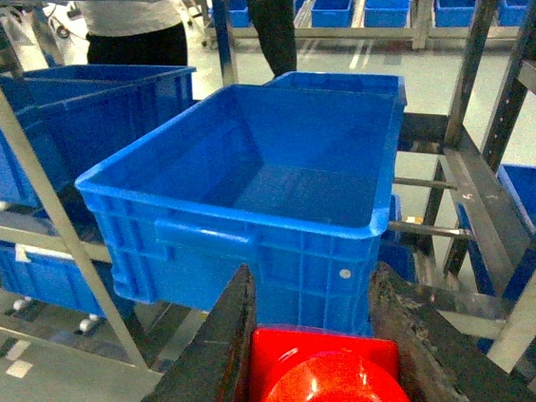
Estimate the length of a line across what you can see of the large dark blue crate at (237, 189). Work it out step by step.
Physical span ≈ 32.4 cm
Edge pixels: (85, 172), (389, 207)
Span in pixels = √((389 - 85)² + (207 - 172)²) = 306 px
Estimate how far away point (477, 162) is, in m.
0.808
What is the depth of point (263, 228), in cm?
34.0
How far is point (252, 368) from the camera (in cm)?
8.2
